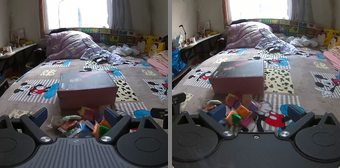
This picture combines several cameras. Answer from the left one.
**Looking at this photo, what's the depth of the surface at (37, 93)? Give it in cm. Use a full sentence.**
In camera coordinates, the surface at (37, 93) has a depth of 60.9 cm.

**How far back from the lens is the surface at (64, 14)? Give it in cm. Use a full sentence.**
In this image, the depth of the surface at (64, 14) is roughly 157.4 cm.

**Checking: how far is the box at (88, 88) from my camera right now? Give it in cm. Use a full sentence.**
The box at (88, 88) has a depth from the camera of 45.3 cm.

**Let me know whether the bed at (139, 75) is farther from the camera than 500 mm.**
yes

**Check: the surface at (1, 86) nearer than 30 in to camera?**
no

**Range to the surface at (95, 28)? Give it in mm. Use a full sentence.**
Along the camera's viewing axis, the surface at (95, 28) is 1604 mm out.

